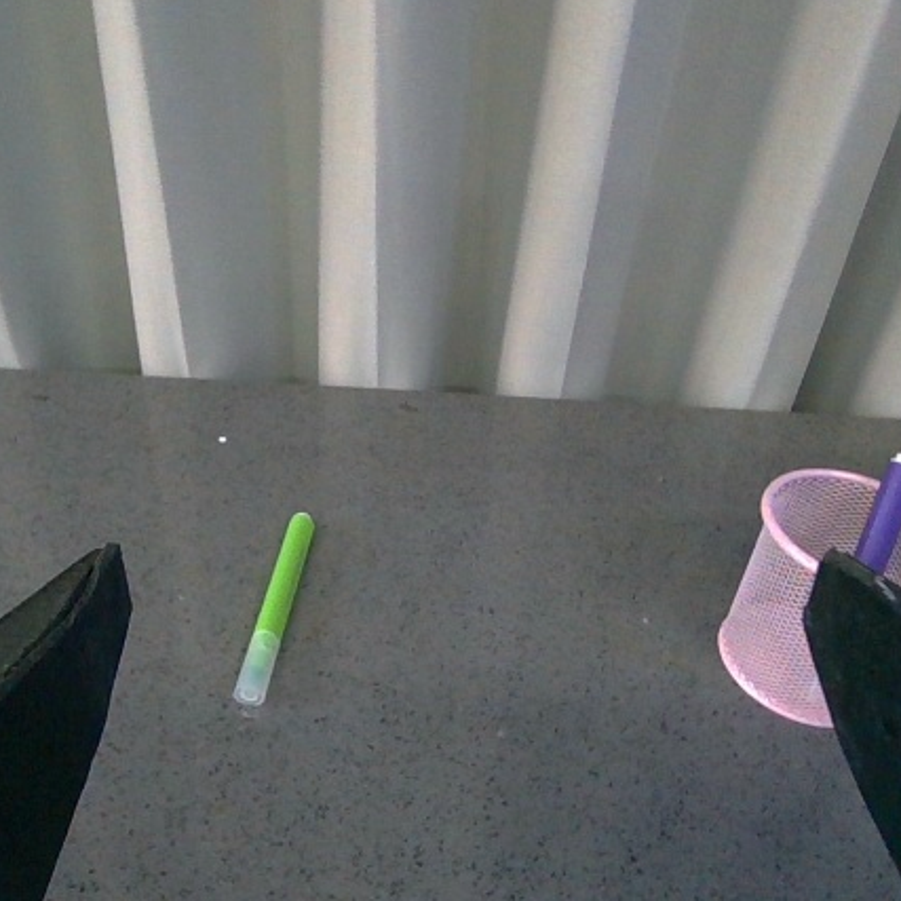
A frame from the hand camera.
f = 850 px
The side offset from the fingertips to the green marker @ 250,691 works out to 7.5 centimetres left.
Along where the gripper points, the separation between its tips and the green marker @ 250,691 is 21.3 centimetres.
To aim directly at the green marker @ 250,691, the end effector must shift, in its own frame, down.
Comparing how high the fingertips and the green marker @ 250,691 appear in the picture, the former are higher.
